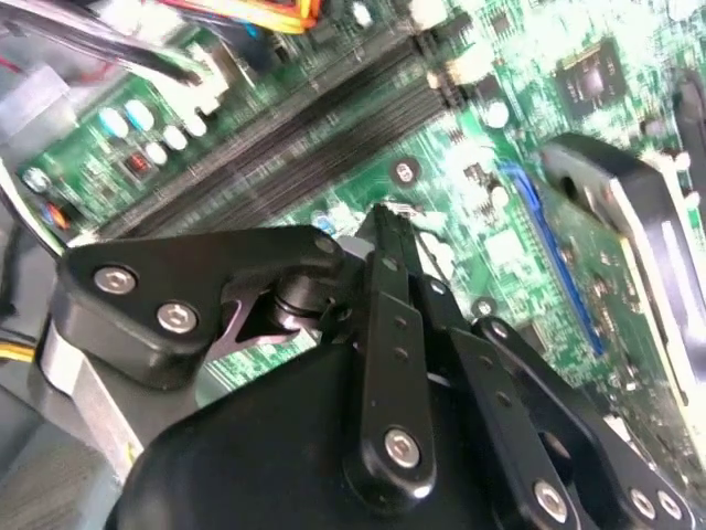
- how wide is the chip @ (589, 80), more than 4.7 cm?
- no
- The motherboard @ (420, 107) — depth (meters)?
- 0.152 m
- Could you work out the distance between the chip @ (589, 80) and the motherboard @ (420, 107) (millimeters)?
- 62 mm
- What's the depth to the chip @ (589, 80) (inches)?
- 6.1 in
